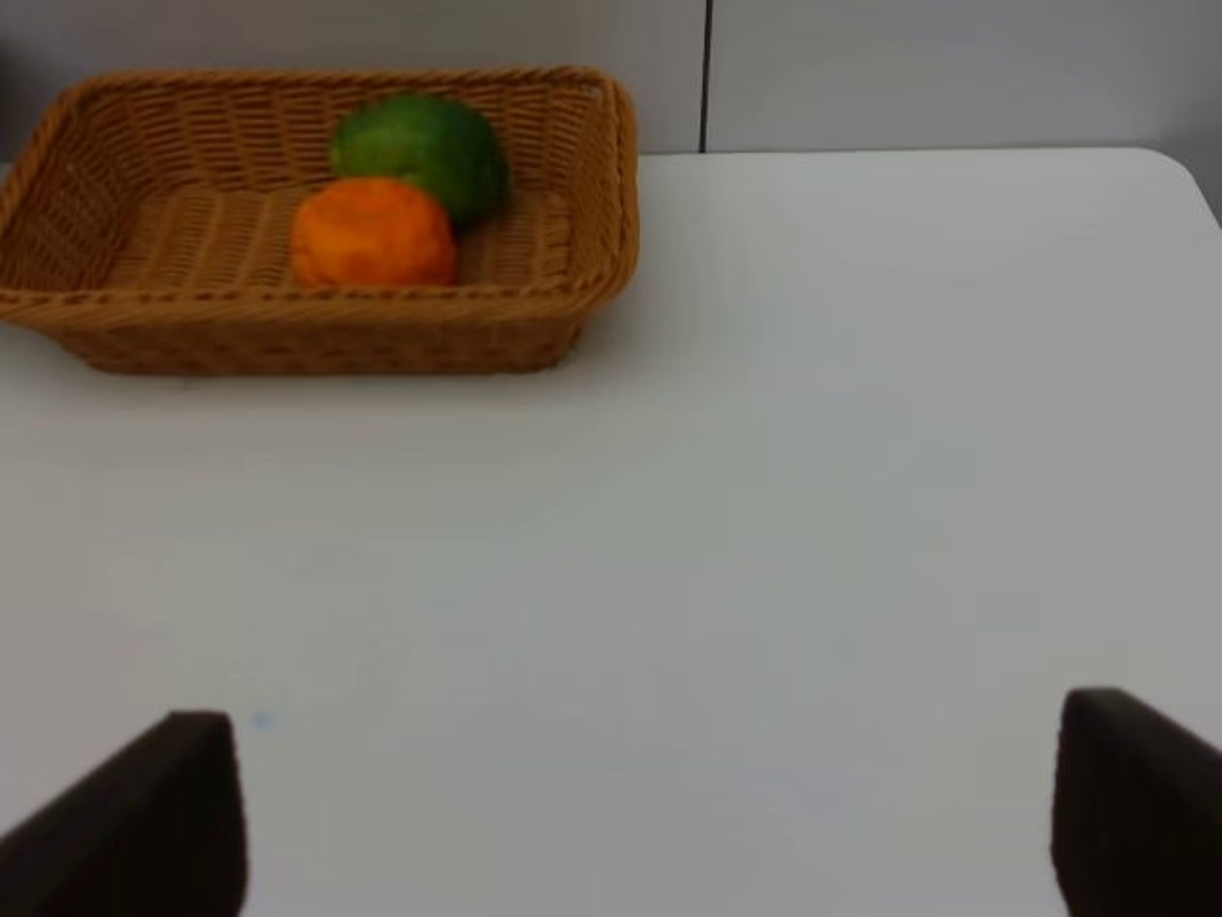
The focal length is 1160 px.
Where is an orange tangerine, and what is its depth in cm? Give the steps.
Position in the image: (375, 230)
Edge pixels: (291, 234), (453, 234)
Size in pixels = 453 - 291 = 162 px
Real size ≈ 7.7 cm
Distance from the camera = focal length * real size / size in pixels = 1160 * 7.7 / 162 = 55.1 cm
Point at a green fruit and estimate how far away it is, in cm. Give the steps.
Position in the image: (426, 153)
Edge pixels: (345, 115), (508, 186)
Size in pixels = sqrt((508 - 345)^2 + (186 - 115)^2) = 178 px
Real size ≈ 9.0 cm
Distance from the camera = focal length * real size / size in pixels = 1160 * 9.0 / 178 = 58.7 cm
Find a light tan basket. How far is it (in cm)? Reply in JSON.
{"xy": [325, 335], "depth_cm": 52.3}
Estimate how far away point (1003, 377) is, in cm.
56.3
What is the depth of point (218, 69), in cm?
62.5
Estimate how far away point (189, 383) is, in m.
0.56
